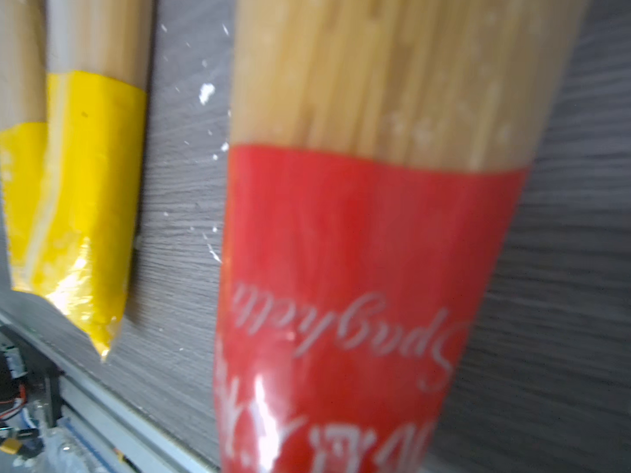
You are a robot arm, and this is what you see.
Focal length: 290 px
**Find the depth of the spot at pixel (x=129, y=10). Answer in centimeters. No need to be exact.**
15 centimeters.

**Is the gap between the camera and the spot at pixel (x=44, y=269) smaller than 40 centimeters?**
Yes.

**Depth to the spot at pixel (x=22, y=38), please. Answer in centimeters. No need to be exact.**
22 centimeters.

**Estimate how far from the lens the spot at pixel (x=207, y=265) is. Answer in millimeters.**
154 millimeters.

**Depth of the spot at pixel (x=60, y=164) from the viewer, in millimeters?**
168 millimeters.

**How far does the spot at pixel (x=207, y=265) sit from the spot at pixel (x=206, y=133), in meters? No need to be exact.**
0.06 meters.

